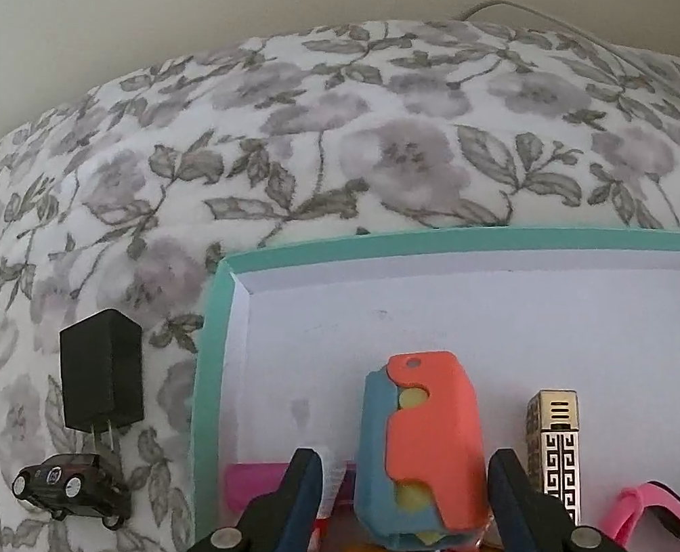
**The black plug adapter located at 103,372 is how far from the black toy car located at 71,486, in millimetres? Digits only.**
55

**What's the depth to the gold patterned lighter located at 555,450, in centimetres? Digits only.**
12.3

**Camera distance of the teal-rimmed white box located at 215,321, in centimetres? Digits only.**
17.0

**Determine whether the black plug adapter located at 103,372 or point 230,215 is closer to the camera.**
black plug adapter located at 103,372

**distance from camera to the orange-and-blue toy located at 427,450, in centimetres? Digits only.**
11.8

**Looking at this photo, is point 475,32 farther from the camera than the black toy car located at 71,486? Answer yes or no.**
yes

